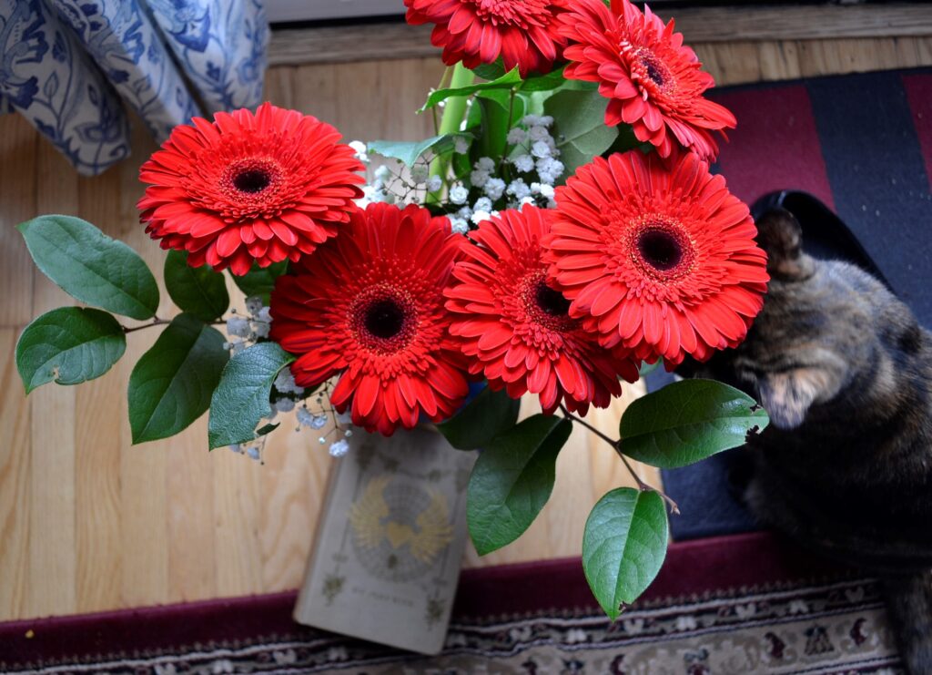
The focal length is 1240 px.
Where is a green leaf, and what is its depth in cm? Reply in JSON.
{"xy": [689, 423], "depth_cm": 66.7}
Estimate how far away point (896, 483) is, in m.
0.854
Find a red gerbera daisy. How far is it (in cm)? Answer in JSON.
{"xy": [377, 319], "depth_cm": 63.9}
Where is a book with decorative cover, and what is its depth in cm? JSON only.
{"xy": [390, 541], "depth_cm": 97.8}
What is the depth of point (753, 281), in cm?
61.2
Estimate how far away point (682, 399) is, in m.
0.667
